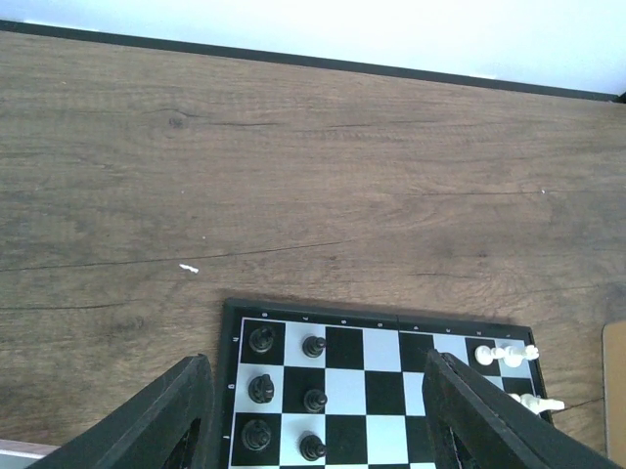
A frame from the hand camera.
- range pixel 419,377 to the board at 381,350: 3.7 centimetres
- estimated 3D distance, pixel 516,334 to pixel 467,199: 15.3 centimetres
- pixel 228,328 / pixel 228,115 distance: 21.3 centimetres
- camera-to-board at 381,350 distance: 30.5 centimetres
- pixel 228,328 distance from viewpoint: 27.7 centimetres
